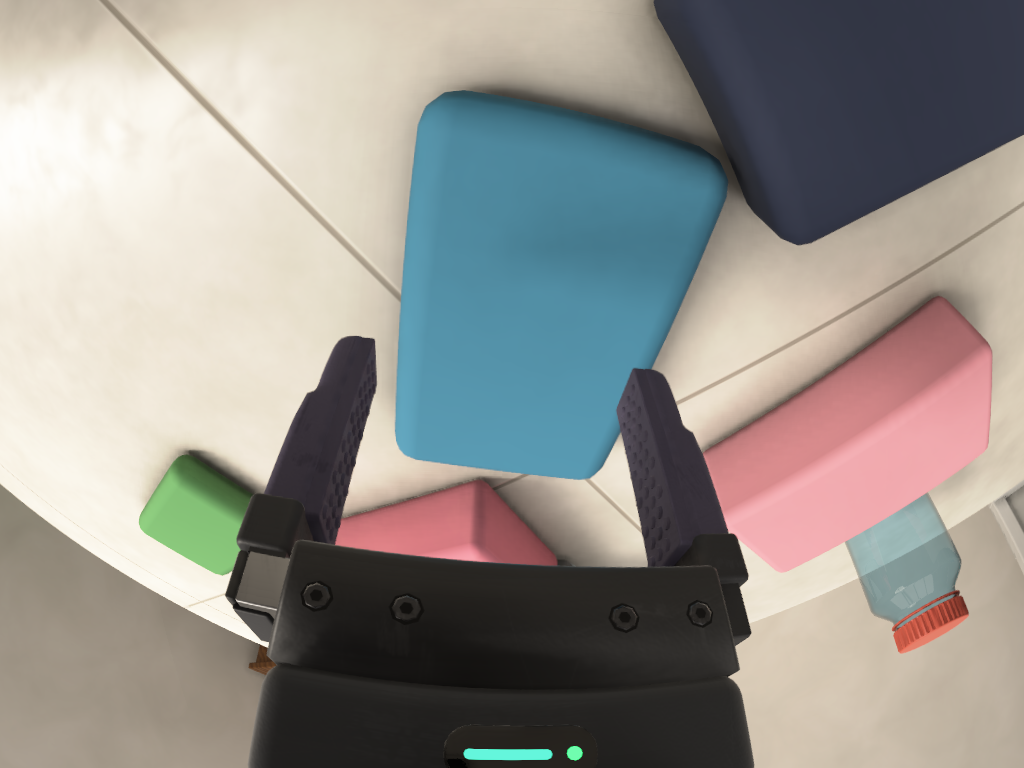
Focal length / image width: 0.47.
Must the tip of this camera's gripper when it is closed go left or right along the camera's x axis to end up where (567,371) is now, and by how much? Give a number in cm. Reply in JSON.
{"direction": "right", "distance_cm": 2.7}

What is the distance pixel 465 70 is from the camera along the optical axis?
15.6cm

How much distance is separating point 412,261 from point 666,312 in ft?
0.344

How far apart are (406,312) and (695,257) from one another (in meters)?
0.120

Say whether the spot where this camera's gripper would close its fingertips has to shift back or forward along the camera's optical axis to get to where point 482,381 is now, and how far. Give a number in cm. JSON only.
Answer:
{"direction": "forward", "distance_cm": 8.5}

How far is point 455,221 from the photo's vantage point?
0.164 m

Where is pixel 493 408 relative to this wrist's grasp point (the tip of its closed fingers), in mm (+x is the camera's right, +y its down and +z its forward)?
(-6, 14, 96)

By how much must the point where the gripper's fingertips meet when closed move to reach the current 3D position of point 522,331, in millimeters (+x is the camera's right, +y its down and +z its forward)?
(7, -19, 66)

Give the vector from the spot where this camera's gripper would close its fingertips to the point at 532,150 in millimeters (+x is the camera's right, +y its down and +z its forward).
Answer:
(9, -76, 17)

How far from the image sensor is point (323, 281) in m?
0.219

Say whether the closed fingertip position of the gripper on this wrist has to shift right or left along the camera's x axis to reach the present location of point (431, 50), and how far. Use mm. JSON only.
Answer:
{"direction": "left", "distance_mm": 28}

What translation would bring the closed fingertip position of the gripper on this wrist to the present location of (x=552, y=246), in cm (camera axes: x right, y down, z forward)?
(1.7, -4.8, 4.1)

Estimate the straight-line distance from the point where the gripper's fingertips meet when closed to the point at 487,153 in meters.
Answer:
0.077

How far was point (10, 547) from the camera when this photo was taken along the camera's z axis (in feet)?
3.351

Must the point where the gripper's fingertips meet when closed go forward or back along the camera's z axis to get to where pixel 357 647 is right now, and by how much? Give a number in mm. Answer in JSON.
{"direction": "back", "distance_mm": 76}

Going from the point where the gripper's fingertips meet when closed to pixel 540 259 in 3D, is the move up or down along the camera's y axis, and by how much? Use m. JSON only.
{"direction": "up", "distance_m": 0.044}

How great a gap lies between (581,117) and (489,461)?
0.173 metres

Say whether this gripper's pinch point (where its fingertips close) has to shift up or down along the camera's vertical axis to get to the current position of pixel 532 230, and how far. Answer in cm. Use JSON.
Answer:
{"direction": "up", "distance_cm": 5.3}

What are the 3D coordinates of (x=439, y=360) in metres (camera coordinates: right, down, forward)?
(-0.032, -0.010, 0.207)

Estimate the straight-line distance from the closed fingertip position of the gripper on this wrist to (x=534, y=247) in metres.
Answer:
0.064
